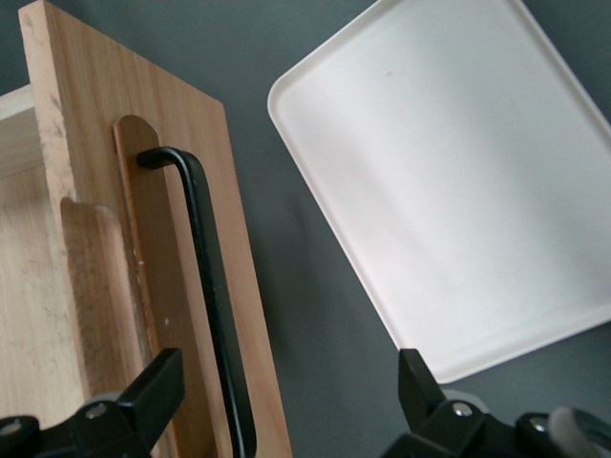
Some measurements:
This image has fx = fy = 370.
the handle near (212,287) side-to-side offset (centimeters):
3.6 left
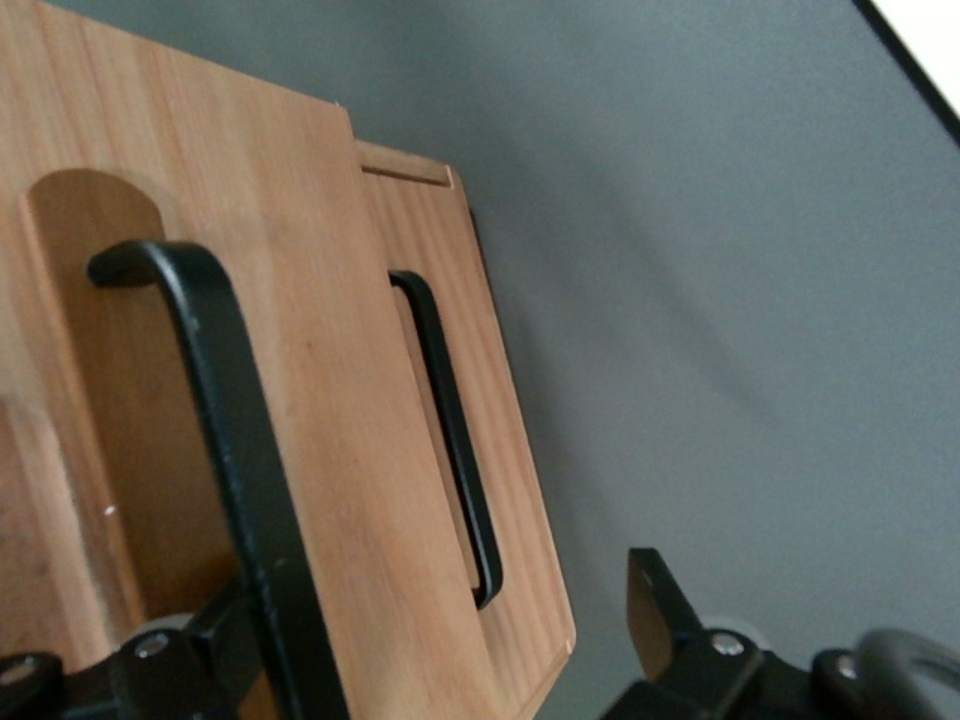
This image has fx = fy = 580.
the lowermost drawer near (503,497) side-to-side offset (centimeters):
1.8 right
